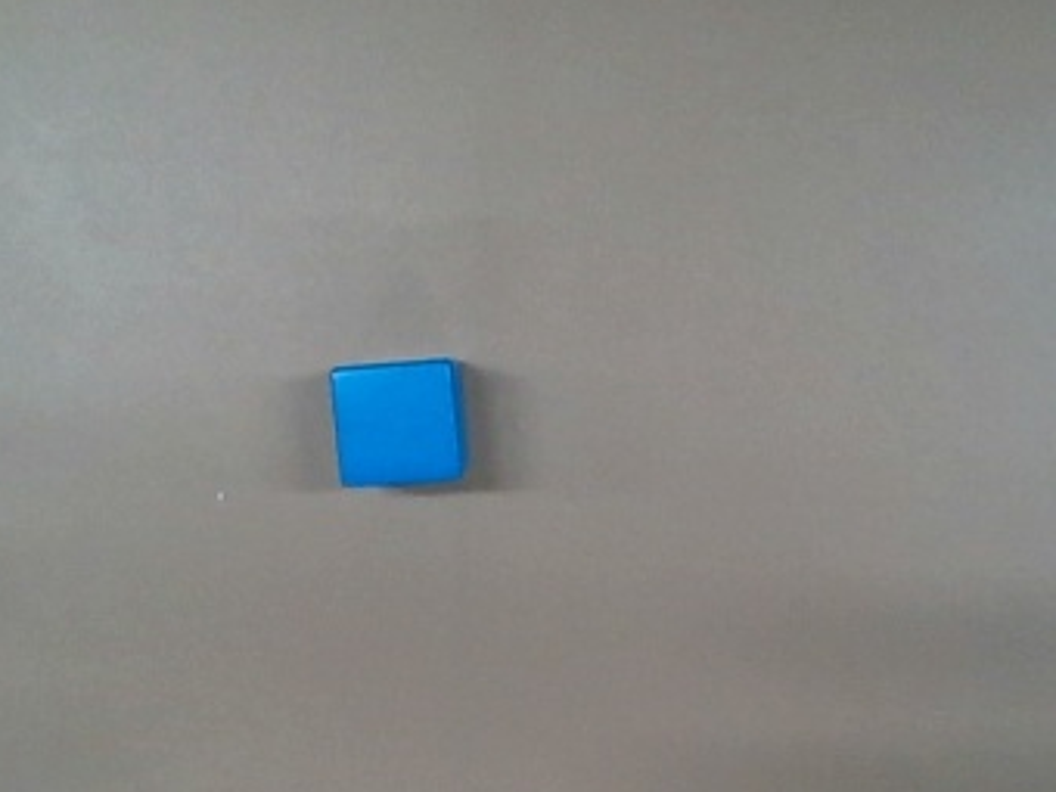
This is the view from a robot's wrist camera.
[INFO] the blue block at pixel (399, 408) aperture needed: 5.2 cm.
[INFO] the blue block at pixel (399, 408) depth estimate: 48.9 cm.
